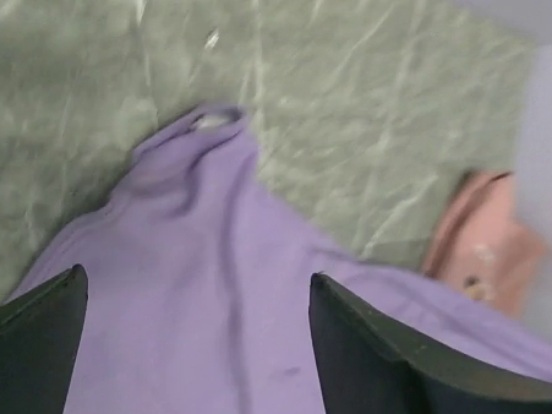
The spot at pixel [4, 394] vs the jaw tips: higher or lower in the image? lower
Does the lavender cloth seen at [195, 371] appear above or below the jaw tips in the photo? below
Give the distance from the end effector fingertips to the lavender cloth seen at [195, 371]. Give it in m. approx 0.237 m
